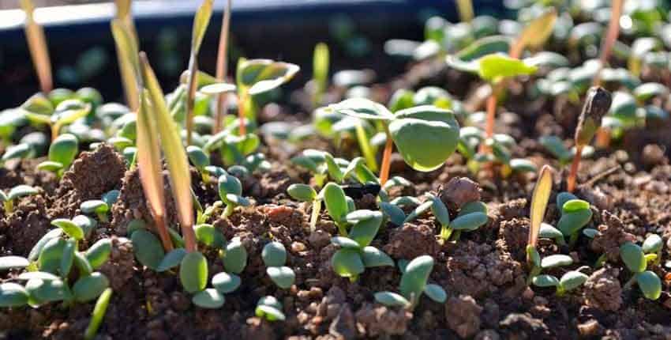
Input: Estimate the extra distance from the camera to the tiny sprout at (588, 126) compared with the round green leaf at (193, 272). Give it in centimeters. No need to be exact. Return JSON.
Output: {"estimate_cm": 4}
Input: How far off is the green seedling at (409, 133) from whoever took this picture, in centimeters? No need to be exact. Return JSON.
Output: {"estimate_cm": 26}
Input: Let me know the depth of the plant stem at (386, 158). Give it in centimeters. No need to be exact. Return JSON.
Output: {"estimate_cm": 28}
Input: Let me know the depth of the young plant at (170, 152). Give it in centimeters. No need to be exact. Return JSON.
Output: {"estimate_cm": 24}
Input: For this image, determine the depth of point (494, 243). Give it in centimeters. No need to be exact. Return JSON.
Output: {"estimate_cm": 27}
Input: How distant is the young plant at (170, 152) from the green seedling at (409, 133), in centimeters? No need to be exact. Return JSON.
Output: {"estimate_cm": 5}
